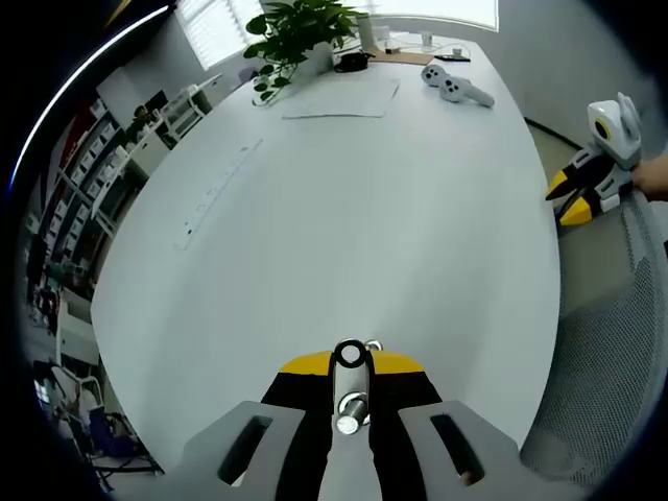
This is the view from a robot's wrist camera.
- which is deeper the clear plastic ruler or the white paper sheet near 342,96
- the white paper sheet
